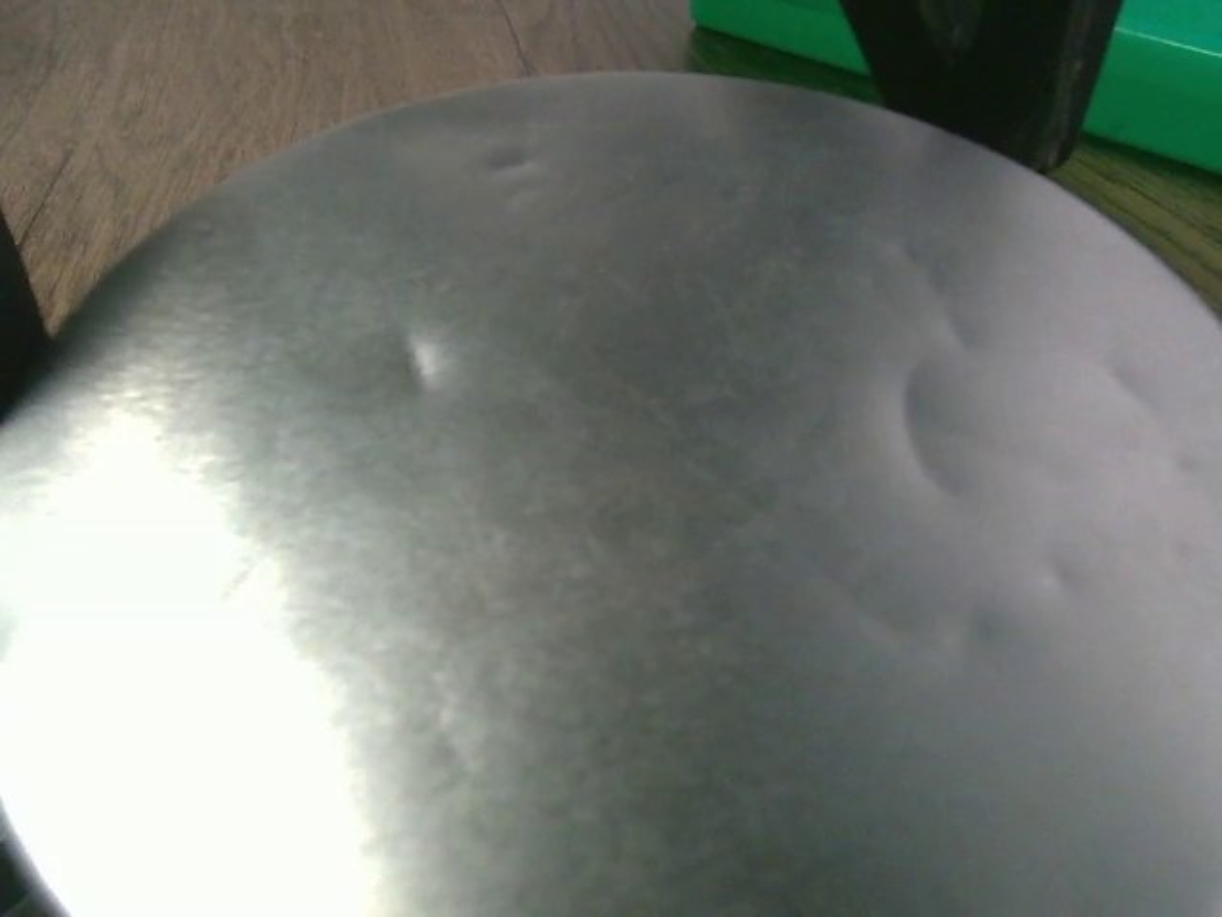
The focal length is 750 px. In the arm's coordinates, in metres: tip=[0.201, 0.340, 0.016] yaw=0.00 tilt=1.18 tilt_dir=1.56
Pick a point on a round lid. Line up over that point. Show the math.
Round lid: at (592, 495)
Where the gripper would land: (619, 727)
Error right in the picture ≈ -0.004 m
Error up in the picture ≈ -0.010 m (as if seen from straight overhead; perspective puts the point's pixel above the landing spot)
Picture right, in the arm's axes = (cos(yaw), sin(yaw)) = (cos(0.00), sin(0.00)) = (1.000, 0.000)
Picture up, in the arm's axes = (-sin(yaw), cos(yaw)) = (0.000, 1.000)
Move = error right · picture right + error up · picture up = -0.004 · (1.000, 0.000) + (-0.010) · (0.000, 1.000) = (-0.004, -0.010) m
Goal = tip + move = (0.201, 0.340) + (-0.004, -0.010) = (0.197, 0.330) m
Distance to move = √((-0.004)² + (-0.010)²) = 0.011 m
Lined up before the move (within 0.02 m)? 0.011 < 0.02, so yes
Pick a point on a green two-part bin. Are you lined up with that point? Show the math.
Green two-part bin: at (1156, 104)
Where the gripper would land: (619, 727)
Error right in the picture ≈ 0.133 m
Error up in the picture ≈ 0.151 m
Picture right, in the arm's axes = (cos(yaw), sin(yaw)) = (cos(0.00), sin(0.00)) = (1.000, 0.000)
Picture up, in the arm's axes = (-sin(yaw), cos(yaw)) = (0.000, 1.000)
Move = error right · picture right + error up · picture up = 0.133 · (1.000, 0.000) + 0.151 · (0.000, 1.000) = (0.133, 0.151) m
Goal = tip + move = (0.201, 0.340) + (0.133, 0.151) = (0.334, 0.491) m
Distance to move = √(0.133² + 0.151²) = 0.201 m
Lined up (within 0.02 m)? 0.201 ≥ 0.02, so no
